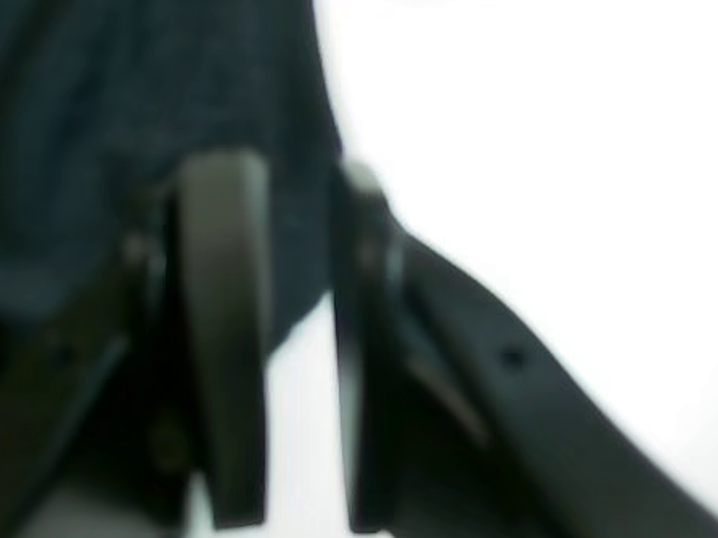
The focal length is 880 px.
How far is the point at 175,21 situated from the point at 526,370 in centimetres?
17.4

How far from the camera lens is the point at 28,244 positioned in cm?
18.9

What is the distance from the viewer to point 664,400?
0.23m

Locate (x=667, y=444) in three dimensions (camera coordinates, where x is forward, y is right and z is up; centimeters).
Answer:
(22.5, 7.6, -4.4)

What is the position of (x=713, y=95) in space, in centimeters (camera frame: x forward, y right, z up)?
(27.8, 10.7, 5.3)

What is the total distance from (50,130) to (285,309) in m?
0.07

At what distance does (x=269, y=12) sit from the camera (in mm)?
235

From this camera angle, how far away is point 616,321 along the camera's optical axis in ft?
0.77

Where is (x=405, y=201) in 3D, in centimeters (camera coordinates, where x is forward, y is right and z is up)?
(22.9, 1.1, 1.7)

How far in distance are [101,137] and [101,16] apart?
3.5cm

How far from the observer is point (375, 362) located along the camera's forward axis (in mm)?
87

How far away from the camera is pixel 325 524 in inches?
7.58

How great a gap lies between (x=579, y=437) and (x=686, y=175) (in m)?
0.21

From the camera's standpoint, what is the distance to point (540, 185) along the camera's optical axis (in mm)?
244

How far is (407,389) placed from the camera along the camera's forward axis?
8.5cm

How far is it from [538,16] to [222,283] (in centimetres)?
20.0

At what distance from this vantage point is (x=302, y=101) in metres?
0.23

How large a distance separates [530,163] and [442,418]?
17.6cm
